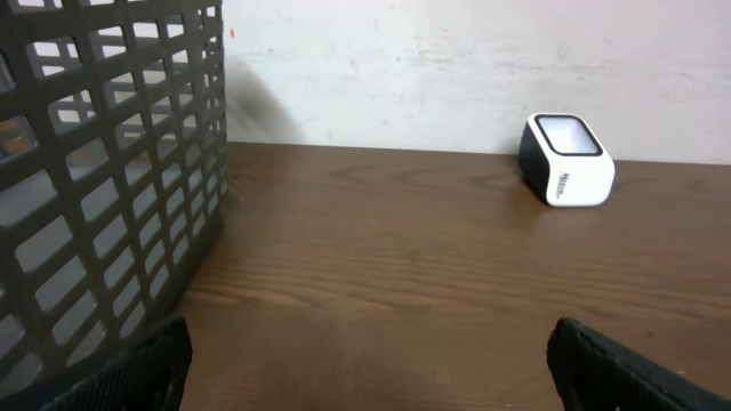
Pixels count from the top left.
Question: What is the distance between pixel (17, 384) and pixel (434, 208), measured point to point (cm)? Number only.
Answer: 39.3

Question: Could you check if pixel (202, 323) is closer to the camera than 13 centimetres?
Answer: no

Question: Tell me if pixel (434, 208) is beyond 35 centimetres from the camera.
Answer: yes

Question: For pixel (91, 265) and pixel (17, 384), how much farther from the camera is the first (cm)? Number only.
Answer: 3.3

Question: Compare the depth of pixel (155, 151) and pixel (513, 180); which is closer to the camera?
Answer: pixel (155, 151)

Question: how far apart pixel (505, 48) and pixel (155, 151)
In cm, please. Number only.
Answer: 48.8

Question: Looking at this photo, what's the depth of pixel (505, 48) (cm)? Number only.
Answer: 53.4

